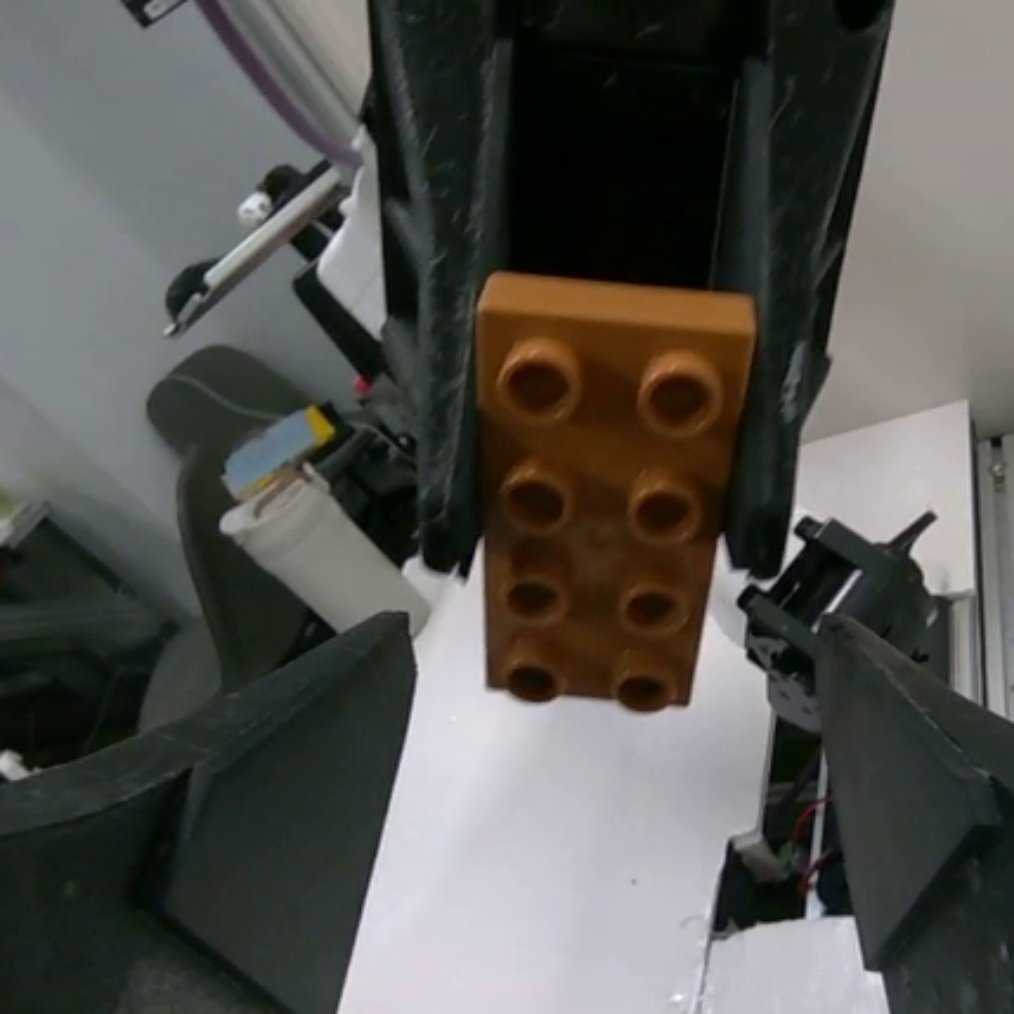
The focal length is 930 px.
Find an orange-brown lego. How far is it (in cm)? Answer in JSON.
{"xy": [613, 386], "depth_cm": 10.7}
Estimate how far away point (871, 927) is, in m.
0.109
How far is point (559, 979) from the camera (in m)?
0.530
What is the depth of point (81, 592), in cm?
257.0
